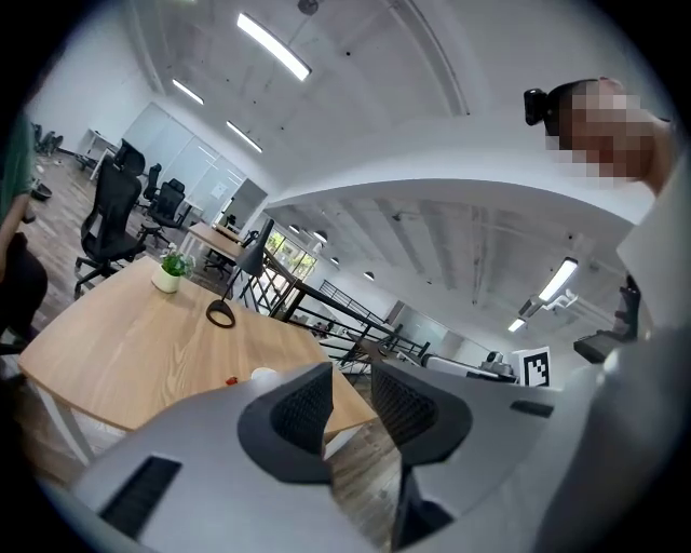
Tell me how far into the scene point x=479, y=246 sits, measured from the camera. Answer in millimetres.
~2671mm
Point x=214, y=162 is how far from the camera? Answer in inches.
~128.8in
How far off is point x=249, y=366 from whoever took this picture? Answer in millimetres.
~511mm
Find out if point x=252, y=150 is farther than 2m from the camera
Yes
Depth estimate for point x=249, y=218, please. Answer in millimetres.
~4634mm
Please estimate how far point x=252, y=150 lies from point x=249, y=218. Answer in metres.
~2.144m
